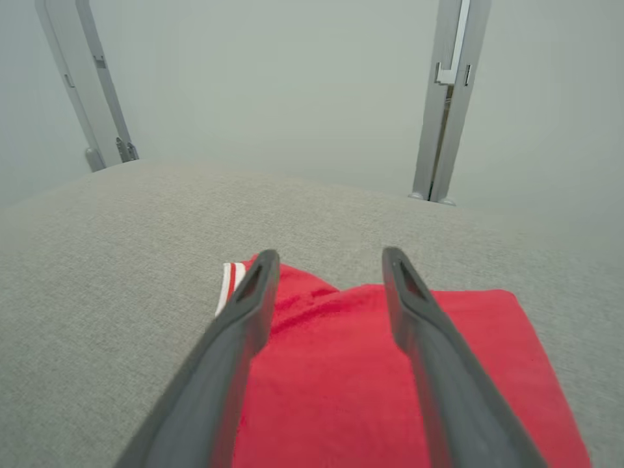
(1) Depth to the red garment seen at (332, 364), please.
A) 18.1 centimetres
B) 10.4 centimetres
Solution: A
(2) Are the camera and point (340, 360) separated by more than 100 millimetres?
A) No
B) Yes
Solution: B
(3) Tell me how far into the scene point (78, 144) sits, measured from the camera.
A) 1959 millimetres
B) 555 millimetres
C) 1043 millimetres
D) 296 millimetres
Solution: C
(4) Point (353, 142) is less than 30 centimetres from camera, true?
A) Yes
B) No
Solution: B
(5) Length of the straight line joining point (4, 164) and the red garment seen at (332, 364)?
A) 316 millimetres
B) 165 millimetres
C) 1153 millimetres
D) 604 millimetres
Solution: C
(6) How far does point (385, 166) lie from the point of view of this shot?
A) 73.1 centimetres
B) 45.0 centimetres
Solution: A
